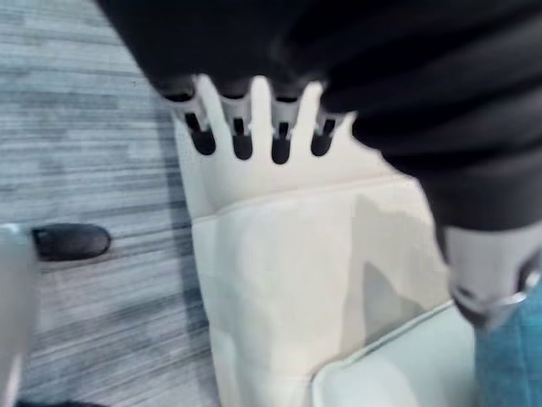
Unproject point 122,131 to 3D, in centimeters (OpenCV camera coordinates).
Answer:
(-32.7, -17.0, 54.4)

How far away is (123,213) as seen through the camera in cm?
52.6

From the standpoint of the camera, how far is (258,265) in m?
0.265

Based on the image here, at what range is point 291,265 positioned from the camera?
0.264m

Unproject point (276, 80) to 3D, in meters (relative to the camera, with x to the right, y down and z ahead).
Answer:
(0.000, -0.031, 0.061)

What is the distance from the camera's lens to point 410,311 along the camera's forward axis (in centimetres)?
31.9

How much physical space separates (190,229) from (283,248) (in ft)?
1.226

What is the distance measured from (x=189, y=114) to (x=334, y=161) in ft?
0.721

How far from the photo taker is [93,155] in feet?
1.699

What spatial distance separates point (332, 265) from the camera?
0.910ft

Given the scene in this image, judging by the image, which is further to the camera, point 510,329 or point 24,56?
point 24,56

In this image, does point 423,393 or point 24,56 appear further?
point 24,56

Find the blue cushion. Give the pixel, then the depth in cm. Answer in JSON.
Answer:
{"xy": [512, 365], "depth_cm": 15.7}

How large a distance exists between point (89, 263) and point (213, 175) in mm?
381

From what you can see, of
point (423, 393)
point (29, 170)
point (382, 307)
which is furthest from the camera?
point (29, 170)

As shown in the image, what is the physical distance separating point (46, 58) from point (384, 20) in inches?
28.20

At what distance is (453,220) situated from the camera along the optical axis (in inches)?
3.84

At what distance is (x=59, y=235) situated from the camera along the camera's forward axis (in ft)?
1.459
